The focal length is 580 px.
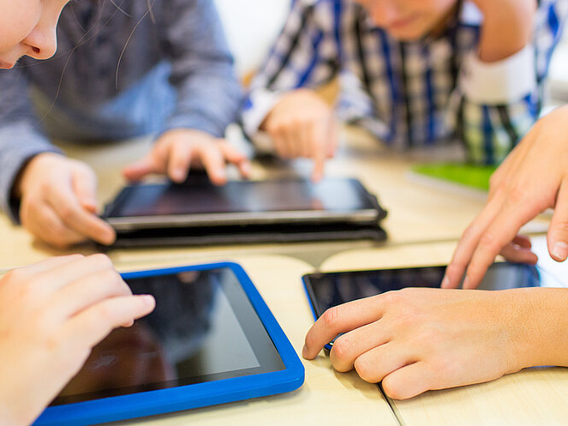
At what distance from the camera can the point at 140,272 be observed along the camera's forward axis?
1.67 feet

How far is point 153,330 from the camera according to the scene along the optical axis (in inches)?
16.5

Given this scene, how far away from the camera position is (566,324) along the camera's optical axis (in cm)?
39

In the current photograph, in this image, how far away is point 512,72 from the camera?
0.81m

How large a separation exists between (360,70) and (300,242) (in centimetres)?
57

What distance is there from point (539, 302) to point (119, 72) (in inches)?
30.0

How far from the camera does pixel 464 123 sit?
89cm

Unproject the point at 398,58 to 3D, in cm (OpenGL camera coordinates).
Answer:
(21, 28, -105)

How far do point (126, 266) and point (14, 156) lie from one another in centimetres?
24

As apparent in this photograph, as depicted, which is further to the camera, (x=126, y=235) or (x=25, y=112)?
(x=25, y=112)

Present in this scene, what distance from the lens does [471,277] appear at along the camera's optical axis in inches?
18.8

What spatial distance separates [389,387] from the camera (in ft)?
1.17

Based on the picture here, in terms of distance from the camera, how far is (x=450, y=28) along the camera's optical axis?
3.22 ft

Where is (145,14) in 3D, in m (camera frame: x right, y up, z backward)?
(-0.15, 0.22, -0.63)

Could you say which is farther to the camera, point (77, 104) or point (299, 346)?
point (77, 104)

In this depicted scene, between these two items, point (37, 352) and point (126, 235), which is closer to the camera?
point (37, 352)

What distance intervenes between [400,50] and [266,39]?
1.23 m

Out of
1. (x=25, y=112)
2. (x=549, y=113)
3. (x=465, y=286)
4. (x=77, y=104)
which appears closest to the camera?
(x=465, y=286)

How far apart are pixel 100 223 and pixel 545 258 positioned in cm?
44

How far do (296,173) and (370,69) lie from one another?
0.33 m

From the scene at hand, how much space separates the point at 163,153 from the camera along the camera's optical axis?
31.7 inches

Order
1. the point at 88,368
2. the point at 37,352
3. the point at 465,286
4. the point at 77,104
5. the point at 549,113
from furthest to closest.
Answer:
1. the point at 77,104
2. the point at 549,113
3. the point at 465,286
4. the point at 88,368
5. the point at 37,352

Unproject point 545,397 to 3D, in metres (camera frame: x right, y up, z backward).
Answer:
(0.16, -0.12, -0.36)
